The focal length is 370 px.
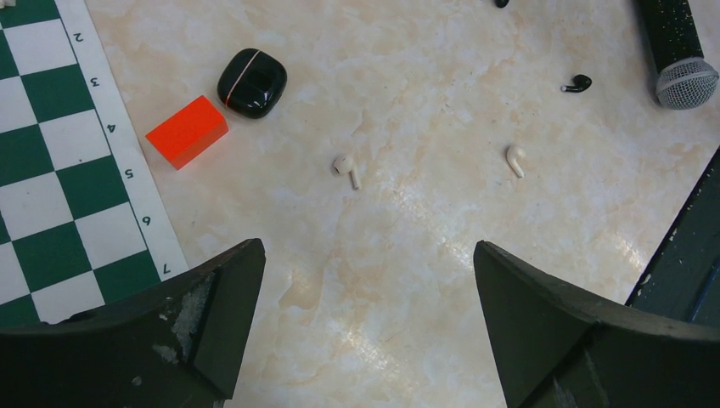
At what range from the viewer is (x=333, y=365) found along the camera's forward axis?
283 mm

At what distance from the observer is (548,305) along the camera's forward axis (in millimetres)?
86

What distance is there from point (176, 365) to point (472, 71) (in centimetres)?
35.6

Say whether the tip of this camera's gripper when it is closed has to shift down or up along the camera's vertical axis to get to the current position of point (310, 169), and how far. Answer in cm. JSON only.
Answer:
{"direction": "up", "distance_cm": 4.8}

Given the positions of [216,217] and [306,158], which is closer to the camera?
[216,217]

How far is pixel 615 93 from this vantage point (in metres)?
0.405

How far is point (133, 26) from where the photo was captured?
0.939ft

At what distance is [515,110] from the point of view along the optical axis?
1.201 feet

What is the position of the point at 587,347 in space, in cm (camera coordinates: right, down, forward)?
(4.3, 2.8, 7.1)

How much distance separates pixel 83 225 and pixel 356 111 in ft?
0.731

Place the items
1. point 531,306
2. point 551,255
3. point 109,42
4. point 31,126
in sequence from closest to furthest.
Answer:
point 531,306 < point 31,126 < point 109,42 < point 551,255

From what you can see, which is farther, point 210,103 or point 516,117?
point 516,117

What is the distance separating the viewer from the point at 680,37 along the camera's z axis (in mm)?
395

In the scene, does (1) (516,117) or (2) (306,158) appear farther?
(1) (516,117)

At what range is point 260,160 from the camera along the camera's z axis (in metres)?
0.295

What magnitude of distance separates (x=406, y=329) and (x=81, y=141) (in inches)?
11.19

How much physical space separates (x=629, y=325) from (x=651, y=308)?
1.290 feet

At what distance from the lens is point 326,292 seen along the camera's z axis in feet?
0.955

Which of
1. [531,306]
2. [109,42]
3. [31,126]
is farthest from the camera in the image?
[109,42]

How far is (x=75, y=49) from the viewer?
0.272 meters

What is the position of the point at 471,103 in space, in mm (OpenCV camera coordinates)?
(102, -97, 354)

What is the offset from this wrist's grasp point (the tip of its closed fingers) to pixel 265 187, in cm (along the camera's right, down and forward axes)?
(-8.0, -3.2, 14.3)

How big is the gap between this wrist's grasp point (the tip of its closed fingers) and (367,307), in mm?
161

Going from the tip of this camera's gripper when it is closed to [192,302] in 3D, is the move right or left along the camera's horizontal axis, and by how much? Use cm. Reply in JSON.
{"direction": "left", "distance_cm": 4.4}

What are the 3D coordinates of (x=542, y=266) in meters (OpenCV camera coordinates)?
(0.166, 0.059, 0.345)

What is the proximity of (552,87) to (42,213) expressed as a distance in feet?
1.504

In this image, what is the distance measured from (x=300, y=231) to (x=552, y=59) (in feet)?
1.058
